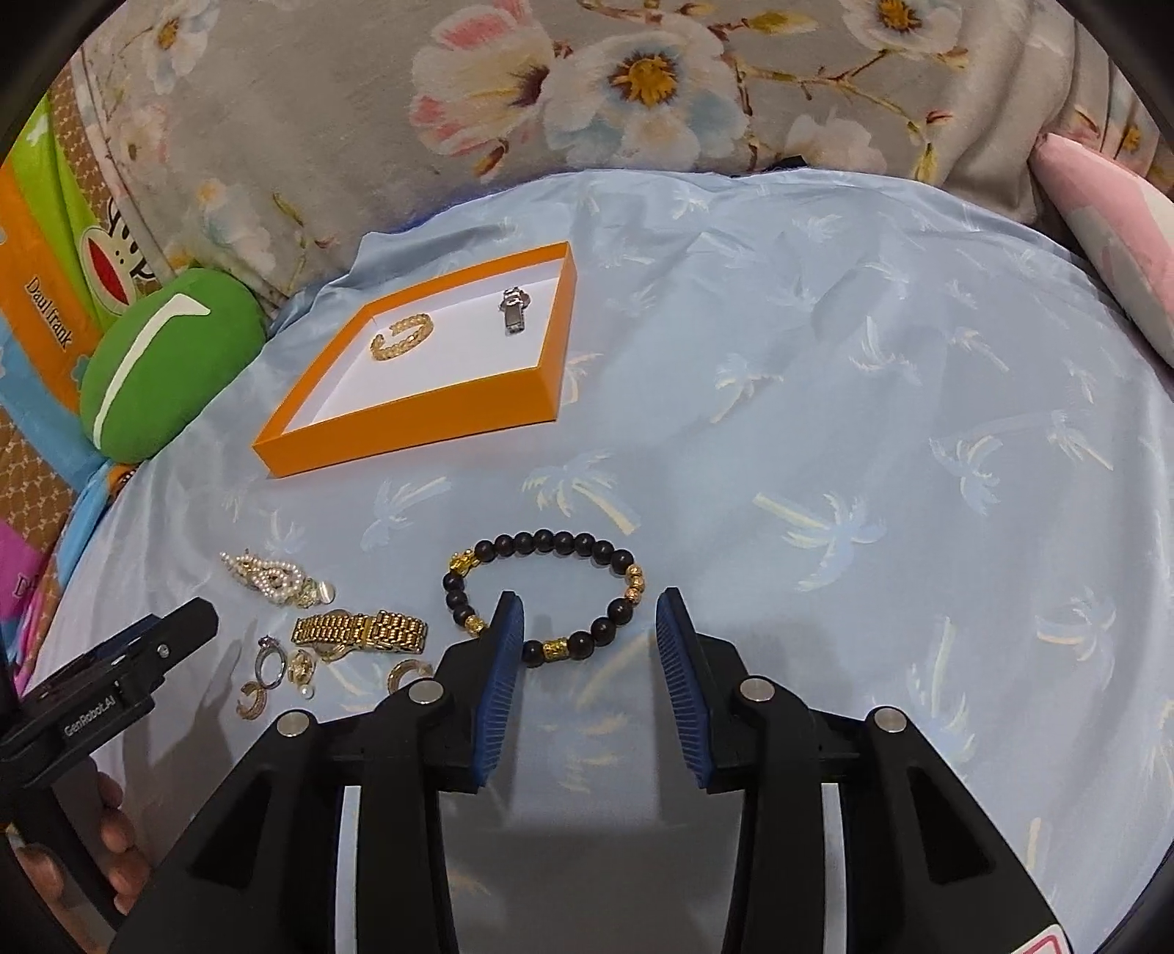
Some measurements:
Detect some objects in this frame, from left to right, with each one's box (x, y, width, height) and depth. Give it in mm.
- pearl bracelet: [220, 550, 115, 58], 182 mm
- gold ring: [236, 680, 31, 41], 147 mm
- orange box: [253, 242, 324, 235], 276 mm
- gold earring: [288, 649, 28, 51], 152 mm
- gold ring: [370, 313, 64, 48], 363 mm
- gold ring: [387, 659, 47, 36], 143 mm
- black bead bracelet: [442, 529, 203, 138], 134 mm
- silver ring: [499, 287, 32, 47], 315 mm

